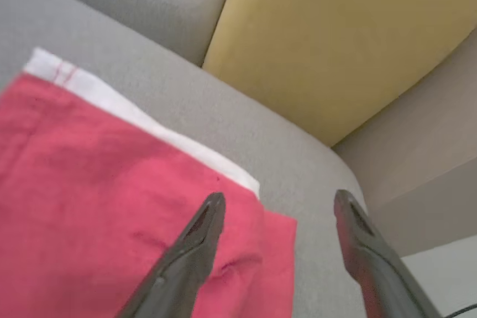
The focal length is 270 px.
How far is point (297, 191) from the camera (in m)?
0.316
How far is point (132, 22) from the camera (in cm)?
40.9
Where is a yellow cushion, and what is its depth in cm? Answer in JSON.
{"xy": [339, 26], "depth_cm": 36.1}
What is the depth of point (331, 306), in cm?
26.3
